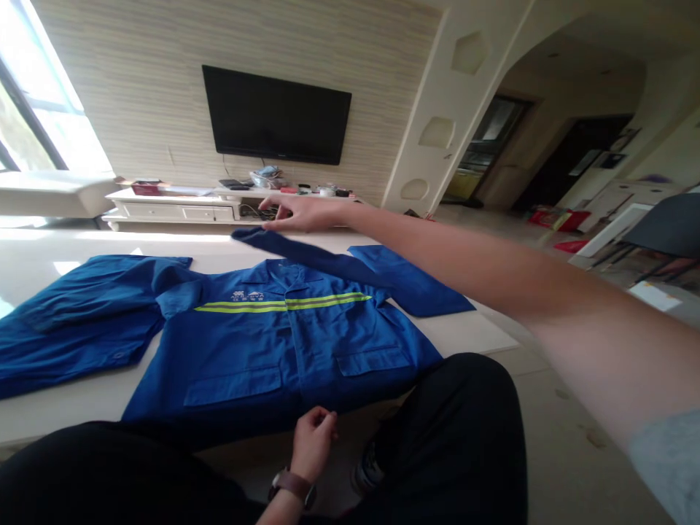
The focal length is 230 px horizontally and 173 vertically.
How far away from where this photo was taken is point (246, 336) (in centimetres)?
51.2

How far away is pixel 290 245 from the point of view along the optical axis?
40.5cm

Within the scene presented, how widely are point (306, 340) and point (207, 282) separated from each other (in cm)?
39.0

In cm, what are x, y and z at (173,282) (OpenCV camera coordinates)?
(-47.6, 7.0, 56.8)

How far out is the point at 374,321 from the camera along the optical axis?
63.1cm

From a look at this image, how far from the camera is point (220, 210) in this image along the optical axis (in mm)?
1735

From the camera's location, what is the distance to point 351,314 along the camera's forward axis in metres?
0.635

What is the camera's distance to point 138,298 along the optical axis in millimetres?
530

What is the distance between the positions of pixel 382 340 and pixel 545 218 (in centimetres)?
504.4

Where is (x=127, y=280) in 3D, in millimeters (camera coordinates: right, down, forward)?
(-645, 70, 598)

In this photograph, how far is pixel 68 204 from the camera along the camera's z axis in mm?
1635

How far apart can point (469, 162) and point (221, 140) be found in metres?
4.867

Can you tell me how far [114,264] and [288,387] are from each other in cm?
76.7

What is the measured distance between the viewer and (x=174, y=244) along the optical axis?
6.044 feet

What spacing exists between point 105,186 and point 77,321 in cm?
180.2

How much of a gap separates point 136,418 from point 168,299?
0.311m

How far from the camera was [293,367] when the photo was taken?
45.7cm

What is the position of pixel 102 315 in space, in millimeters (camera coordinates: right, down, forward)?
(-574, 161, 470)
